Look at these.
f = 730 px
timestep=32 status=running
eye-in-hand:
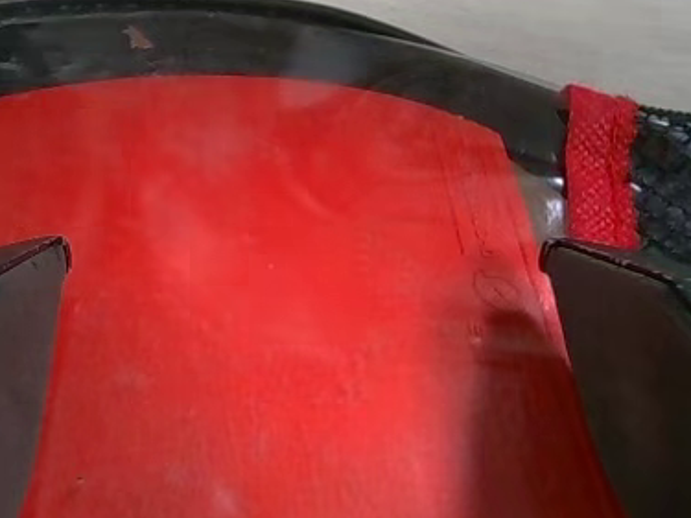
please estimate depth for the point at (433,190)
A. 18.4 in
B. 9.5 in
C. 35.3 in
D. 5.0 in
D. 5.0 in
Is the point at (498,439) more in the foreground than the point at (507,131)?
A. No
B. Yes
B. Yes
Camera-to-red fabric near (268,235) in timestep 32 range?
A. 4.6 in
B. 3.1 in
A. 4.6 in
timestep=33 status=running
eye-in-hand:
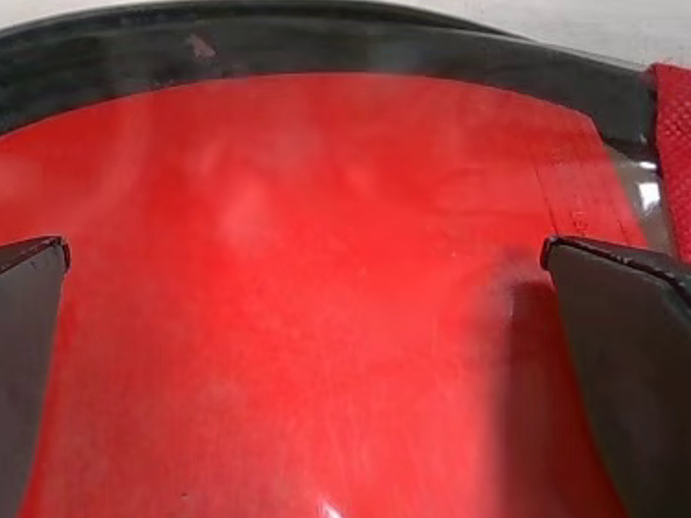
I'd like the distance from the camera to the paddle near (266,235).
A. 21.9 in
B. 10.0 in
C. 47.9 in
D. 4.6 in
D. 4.6 in
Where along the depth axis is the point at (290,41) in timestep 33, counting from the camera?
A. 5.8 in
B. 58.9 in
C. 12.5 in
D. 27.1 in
A. 5.8 in
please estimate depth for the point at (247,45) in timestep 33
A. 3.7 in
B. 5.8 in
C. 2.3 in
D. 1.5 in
B. 5.8 in
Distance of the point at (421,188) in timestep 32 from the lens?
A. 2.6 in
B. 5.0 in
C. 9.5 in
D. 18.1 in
B. 5.0 in
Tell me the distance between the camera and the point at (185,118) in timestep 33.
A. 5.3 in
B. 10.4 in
A. 5.3 in
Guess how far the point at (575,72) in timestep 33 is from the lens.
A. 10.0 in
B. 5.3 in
B. 5.3 in
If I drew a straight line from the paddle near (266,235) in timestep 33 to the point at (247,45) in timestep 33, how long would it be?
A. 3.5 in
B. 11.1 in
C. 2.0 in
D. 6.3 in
C. 2.0 in
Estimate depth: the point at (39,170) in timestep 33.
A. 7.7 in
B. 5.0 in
B. 5.0 in
